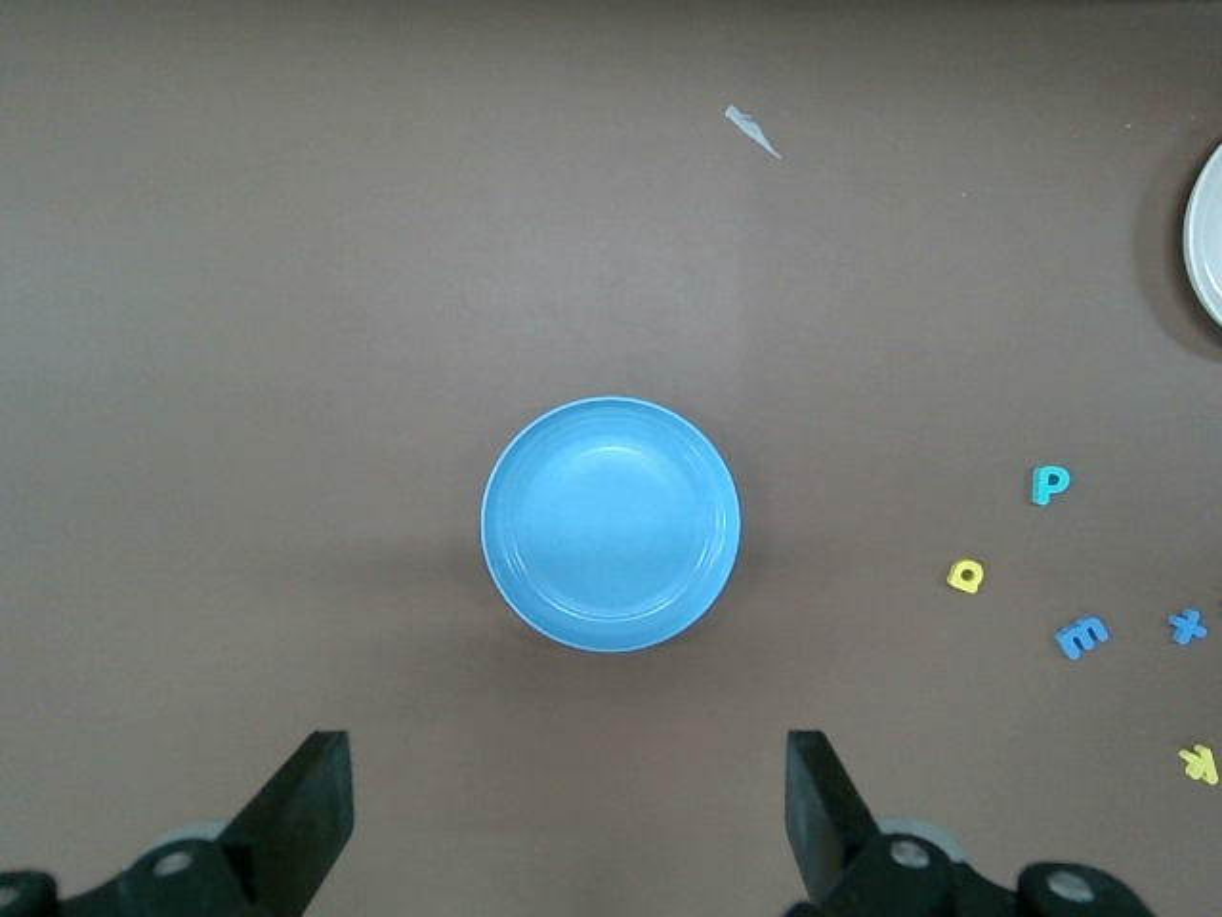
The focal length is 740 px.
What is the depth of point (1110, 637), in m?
0.610
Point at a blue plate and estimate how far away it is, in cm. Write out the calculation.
Pixel: (608, 524)
Edge pixels: (482, 524), (739, 524)
Size in the image = 739 - 482 = 257 px
Actual size ≈ 19.6 cm
Distance = focal length · actual size / size in the image = 740 · 19.6 / 257 = 56.4 cm
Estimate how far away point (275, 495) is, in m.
0.579
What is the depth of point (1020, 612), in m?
0.605
